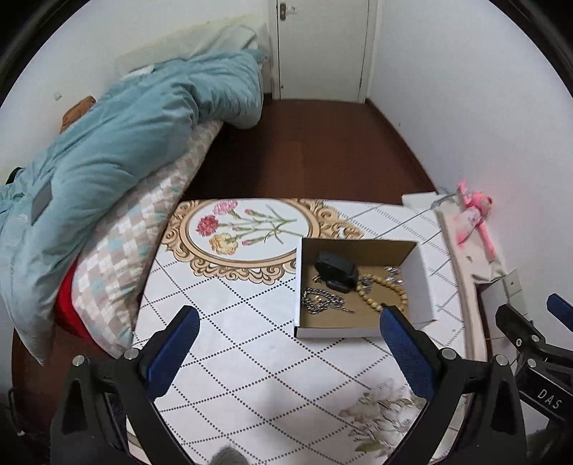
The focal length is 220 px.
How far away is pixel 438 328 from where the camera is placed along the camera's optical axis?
0.27 m

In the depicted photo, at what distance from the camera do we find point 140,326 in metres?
0.28

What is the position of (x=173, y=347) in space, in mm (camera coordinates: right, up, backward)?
(-49, -45, -77)

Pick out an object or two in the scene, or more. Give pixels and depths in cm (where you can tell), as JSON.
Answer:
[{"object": "silver chain", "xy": [321, 302]}, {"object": "black watch", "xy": [335, 270], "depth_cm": 28.5}, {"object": "teal duvet", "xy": [118, 143], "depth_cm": 31.9}, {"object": "wooden bead bracelet", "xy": [389, 292]}, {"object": "open cardboard box", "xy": [423, 283], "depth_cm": 25.8}]

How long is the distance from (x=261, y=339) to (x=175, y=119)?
1.657ft

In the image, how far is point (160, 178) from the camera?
45.0 cm

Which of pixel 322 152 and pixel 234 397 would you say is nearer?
pixel 234 397

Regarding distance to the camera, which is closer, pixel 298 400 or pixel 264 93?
pixel 298 400

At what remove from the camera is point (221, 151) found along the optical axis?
1280 millimetres

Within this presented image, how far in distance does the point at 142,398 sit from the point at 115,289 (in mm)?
373

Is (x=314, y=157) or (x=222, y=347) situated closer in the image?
(x=222, y=347)

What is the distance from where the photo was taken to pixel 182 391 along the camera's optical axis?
228mm

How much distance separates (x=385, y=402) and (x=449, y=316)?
6.98 inches

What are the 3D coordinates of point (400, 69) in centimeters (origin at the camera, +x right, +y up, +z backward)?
(79.5, 122.8, -103.6)

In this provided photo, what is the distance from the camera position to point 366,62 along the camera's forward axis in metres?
1.43

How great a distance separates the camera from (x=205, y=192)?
1.07 meters

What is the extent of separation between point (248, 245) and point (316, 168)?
0.93 m

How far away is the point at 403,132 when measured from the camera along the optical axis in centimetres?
126.0
